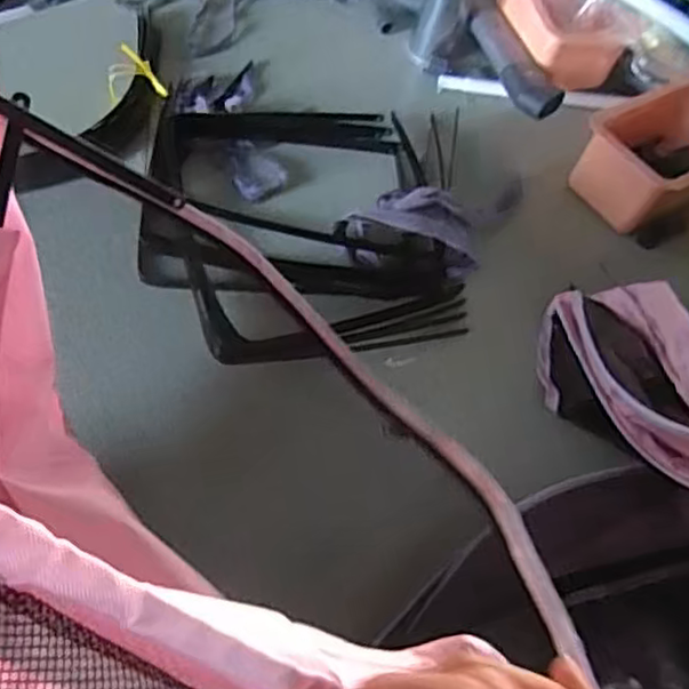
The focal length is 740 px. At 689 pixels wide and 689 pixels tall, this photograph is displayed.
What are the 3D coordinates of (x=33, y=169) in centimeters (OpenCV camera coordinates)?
(-34.9, -19.7, 78.6)

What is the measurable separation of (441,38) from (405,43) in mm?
60

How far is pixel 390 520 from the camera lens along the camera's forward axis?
675 millimetres

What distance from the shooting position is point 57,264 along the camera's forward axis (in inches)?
29.63

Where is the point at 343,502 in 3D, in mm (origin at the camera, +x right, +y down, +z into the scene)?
(-4, 144, 687)

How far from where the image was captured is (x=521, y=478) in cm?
71.3

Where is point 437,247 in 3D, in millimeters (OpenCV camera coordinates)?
(92, -102, 794)

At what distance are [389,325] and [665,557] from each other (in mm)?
315

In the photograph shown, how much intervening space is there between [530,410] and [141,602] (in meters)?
0.61

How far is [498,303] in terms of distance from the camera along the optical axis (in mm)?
816

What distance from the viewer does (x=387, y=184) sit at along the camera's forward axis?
0.91 metres

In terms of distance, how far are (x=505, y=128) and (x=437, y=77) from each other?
4.93 inches

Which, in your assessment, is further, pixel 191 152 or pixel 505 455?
pixel 191 152

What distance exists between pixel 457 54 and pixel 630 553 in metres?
0.67

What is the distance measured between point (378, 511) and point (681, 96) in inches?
24.33

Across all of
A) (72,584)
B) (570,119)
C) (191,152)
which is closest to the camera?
(72,584)

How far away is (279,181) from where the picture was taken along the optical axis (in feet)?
2.78

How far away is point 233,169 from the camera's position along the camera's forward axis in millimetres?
847

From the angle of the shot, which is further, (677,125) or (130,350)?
(677,125)

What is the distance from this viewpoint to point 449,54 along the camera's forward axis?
3.319ft

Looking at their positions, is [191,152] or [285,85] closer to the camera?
[191,152]

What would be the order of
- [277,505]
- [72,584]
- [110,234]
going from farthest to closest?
[110,234] > [277,505] > [72,584]

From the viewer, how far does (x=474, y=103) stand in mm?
996
